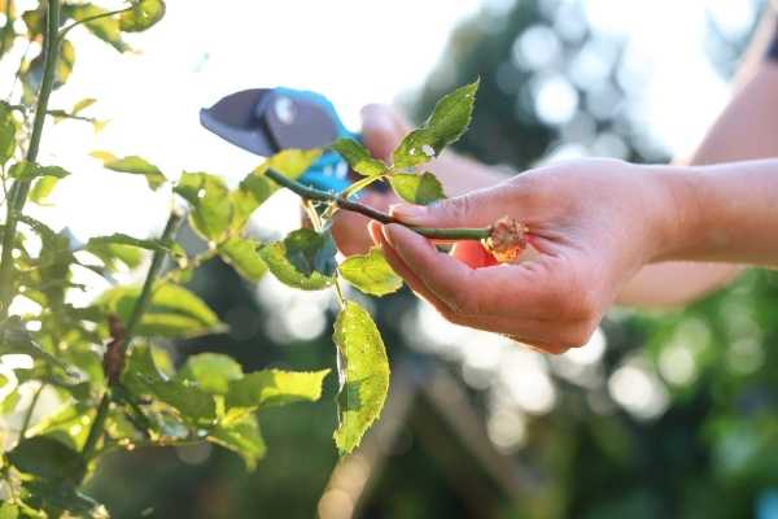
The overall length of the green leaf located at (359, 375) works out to 6.1 centimeters.
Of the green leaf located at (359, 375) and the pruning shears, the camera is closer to the green leaf.
